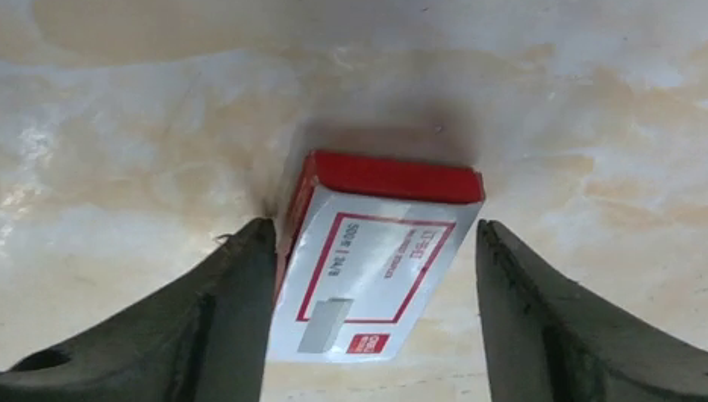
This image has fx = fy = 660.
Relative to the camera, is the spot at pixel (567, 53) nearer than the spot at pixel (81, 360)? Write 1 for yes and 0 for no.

0

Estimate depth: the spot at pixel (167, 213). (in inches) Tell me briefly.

5.9in from the camera.

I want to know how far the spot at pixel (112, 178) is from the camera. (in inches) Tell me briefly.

Approximately 5.5in.

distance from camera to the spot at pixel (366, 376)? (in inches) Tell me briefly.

Around 8.6in.

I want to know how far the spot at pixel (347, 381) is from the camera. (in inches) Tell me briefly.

It's roughly 8.6in from the lens.

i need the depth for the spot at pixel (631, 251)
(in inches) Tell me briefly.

It's roughly 7.2in from the lens.

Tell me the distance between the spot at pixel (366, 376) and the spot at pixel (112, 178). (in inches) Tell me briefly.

I get 4.5in.

